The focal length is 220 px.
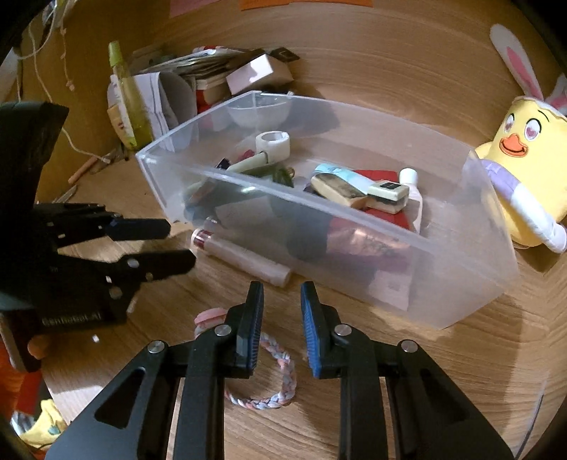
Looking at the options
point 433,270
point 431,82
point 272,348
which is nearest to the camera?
point 433,270

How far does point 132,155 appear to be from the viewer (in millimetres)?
308

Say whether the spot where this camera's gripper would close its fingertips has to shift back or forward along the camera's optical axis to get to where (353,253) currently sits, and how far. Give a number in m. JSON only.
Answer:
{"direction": "back", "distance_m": 0.026}

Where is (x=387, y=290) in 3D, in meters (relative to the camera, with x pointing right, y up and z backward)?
(0.062, -0.032, -0.112)

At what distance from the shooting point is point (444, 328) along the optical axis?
0.365ft

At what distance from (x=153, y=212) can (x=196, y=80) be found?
200 millimetres

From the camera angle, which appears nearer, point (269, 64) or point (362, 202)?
point (362, 202)

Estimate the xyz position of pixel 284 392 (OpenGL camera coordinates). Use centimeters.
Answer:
(0.3, -8.7, -9.8)

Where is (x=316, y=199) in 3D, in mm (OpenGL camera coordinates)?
(16, 15, -92)

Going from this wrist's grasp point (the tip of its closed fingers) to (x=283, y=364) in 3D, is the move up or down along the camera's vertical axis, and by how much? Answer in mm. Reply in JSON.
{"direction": "down", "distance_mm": 37}

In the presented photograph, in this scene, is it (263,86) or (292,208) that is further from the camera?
(263,86)

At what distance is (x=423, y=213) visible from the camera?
0.186 metres

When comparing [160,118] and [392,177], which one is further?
[160,118]

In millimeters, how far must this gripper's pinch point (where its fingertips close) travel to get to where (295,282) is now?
22

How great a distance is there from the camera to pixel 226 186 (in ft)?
0.366

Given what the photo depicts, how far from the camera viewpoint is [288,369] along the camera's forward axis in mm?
106

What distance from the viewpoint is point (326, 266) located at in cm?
12.5

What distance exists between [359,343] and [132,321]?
0.156 metres

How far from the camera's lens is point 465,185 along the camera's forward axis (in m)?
0.148

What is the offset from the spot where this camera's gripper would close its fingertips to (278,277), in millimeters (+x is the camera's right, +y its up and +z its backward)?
(-2, 8, -11)

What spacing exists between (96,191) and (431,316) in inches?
17.01

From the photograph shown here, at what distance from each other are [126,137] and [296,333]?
0.404 m

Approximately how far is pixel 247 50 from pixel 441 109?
0.315 metres

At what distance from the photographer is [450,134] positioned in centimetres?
21.9

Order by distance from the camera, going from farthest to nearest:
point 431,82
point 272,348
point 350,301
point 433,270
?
1. point 431,82
2. point 350,301
3. point 272,348
4. point 433,270

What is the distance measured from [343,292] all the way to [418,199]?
114mm

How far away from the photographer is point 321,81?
0.877ft
